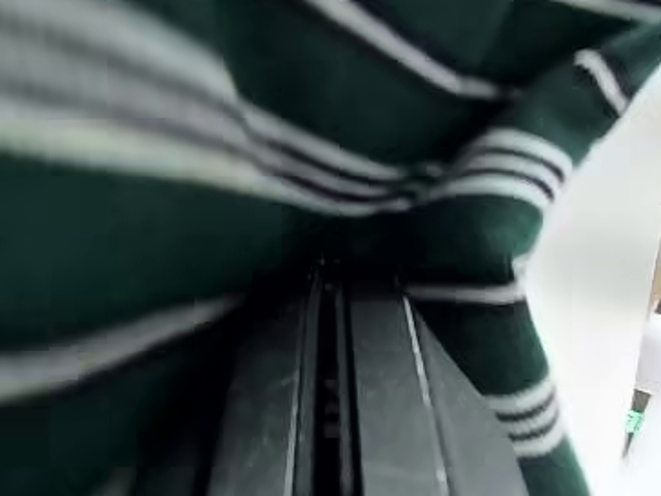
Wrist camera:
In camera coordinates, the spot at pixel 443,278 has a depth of 4 inches.
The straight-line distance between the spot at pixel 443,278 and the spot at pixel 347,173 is 1 inch.
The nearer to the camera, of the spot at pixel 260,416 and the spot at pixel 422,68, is the spot at pixel 260,416.
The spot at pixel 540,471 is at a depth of 4 inches.
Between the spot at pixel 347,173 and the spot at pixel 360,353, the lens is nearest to the spot at pixel 360,353.
